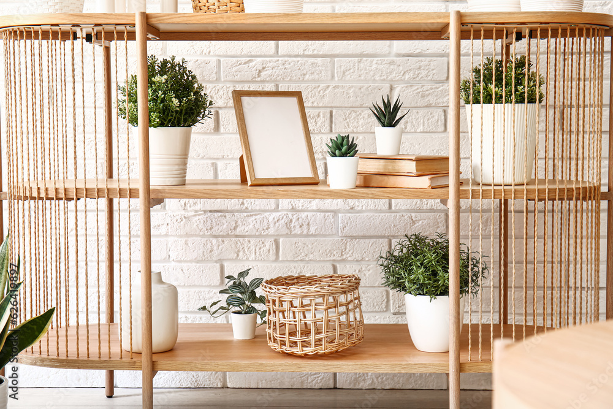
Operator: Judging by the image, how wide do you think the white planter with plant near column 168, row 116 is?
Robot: 0.7 feet.
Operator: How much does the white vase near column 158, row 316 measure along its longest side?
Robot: 0.6 feet.
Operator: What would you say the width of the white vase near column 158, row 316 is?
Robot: 0.4 feet.
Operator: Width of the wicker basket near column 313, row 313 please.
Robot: 0.7 feet.
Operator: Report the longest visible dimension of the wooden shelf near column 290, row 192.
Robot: 4.3 feet.
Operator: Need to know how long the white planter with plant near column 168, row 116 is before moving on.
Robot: 1.0 feet.
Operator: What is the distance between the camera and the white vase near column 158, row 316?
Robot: 6.7 feet.
